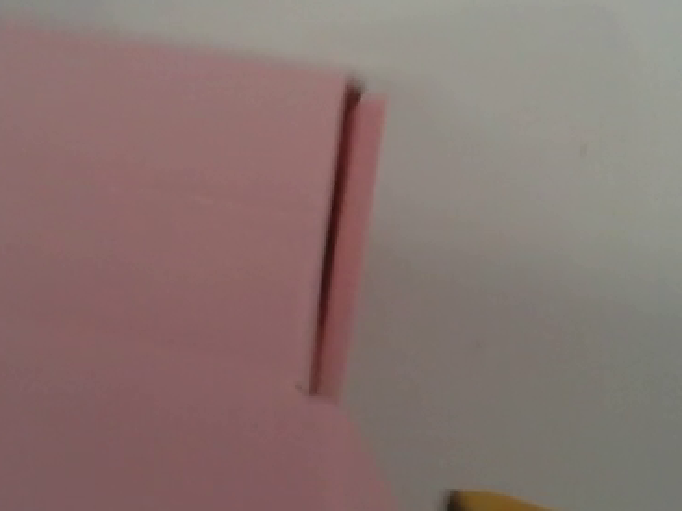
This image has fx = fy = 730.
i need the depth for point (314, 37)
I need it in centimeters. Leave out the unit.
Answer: 18.5
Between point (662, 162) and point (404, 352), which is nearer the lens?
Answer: point (404, 352)
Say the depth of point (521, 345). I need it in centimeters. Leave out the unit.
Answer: 15.9
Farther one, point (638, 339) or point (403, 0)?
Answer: point (403, 0)
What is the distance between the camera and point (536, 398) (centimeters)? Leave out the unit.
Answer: 15.5
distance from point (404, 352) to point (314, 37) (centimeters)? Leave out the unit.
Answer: 8.4
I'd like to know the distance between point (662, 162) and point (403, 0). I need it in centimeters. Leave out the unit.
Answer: 7.8
